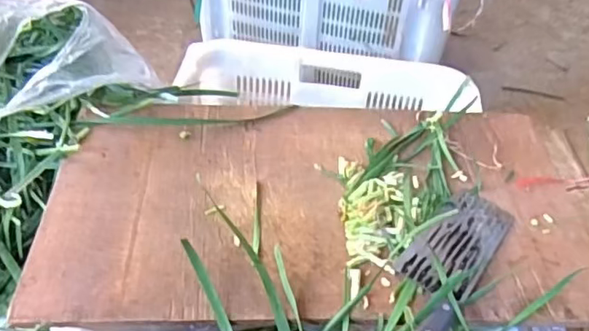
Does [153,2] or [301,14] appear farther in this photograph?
[153,2]

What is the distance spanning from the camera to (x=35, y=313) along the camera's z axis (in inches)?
22.11

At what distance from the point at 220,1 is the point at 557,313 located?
1.117m

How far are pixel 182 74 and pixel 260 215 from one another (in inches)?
13.74

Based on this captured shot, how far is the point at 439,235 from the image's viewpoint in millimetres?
656

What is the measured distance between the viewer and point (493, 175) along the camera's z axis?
29.55 inches

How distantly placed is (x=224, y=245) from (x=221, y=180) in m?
0.104

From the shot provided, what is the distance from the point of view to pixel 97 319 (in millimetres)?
564

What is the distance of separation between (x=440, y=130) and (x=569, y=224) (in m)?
0.209

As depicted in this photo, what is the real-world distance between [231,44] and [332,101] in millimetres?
202

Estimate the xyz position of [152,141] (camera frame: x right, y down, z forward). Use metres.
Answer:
(-0.189, -0.031, 0.765)

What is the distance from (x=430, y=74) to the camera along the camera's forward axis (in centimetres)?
97.5

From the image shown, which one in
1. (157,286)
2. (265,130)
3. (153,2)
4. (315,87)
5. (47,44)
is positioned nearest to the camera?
(157,286)

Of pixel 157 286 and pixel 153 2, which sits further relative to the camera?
pixel 153 2

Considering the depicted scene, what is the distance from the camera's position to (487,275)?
62.6 centimetres

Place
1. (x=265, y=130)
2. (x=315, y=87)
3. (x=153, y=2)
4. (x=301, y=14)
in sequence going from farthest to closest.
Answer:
(x=153, y=2), (x=301, y=14), (x=315, y=87), (x=265, y=130)

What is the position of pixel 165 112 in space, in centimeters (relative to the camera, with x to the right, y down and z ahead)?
(-18.3, -7.4, 81.0)

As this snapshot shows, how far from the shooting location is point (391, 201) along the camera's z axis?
0.691 m

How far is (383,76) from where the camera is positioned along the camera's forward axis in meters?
0.998

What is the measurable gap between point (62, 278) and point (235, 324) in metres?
0.191

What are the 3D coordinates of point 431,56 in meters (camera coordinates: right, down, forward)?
(0.322, -0.256, 1.358)

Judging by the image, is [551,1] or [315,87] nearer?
[315,87]

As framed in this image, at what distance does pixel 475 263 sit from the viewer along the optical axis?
2.081 feet
